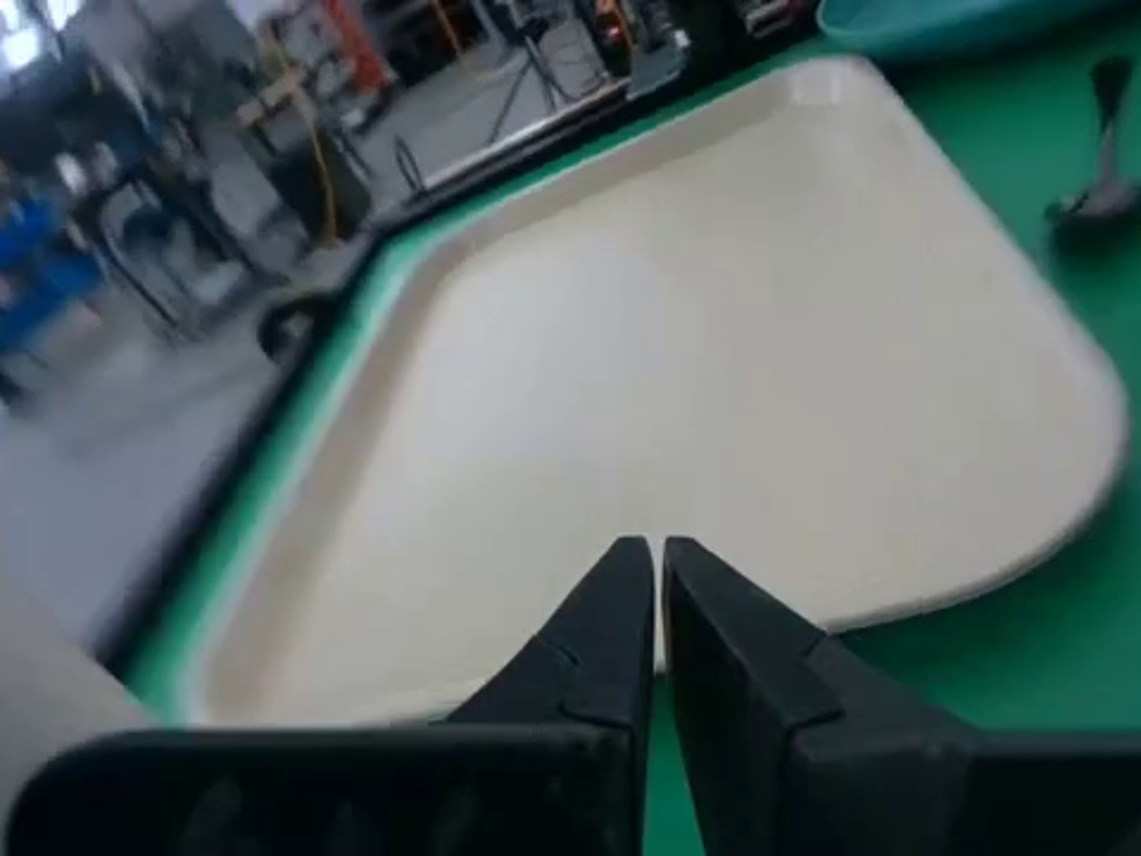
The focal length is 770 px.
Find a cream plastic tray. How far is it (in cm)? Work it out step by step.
Pixel: (740, 348)
Endpoints: (199, 657), (1026, 261)
Size in pixels = √((1026 - 199)² + (657 - 261)²) = 917 px
Physical size ≈ 36.4 cm
Distance = focal length · physical size / size in pixels = 770 · 36.4 / 917 = 30.6 cm
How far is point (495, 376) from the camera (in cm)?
41.3
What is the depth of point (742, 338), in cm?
32.5
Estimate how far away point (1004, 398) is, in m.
0.235
